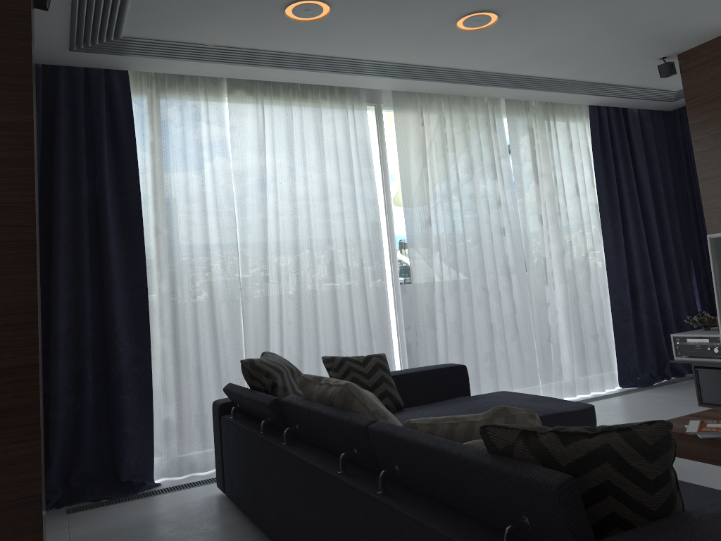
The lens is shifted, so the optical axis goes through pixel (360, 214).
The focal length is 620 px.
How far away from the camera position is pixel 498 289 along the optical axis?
5.00 m

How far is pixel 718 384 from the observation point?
4325 mm

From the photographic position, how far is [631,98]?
5661 mm

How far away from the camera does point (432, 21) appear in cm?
365

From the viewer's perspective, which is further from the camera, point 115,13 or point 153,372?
point 153,372

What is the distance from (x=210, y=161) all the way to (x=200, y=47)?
80 centimetres

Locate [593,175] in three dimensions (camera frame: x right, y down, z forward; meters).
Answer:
(2.14, -0.36, 5.71)

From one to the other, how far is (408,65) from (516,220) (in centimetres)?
172

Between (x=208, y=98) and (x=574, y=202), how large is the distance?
129 inches

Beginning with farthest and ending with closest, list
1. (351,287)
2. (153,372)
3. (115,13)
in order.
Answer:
1. (351,287)
2. (153,372)
3. (115,13)

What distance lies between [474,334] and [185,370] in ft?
7.15

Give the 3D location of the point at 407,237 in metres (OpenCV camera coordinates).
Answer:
(0.36, 0.17, 4.72)

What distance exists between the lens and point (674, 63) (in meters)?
4.65

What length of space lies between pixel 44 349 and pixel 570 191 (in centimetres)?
429

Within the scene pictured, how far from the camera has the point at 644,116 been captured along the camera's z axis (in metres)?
6.08

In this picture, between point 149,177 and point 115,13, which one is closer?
point 115,13

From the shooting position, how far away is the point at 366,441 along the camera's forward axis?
1920mm

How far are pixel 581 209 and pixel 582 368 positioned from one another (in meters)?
1.40

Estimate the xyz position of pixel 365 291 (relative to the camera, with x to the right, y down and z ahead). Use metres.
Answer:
(0.03, 0.55, 4.50)

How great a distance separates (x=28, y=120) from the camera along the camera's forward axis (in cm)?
220

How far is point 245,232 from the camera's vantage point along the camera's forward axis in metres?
4.22

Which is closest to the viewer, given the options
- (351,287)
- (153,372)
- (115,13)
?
(115,13)

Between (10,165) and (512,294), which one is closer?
(10,165)
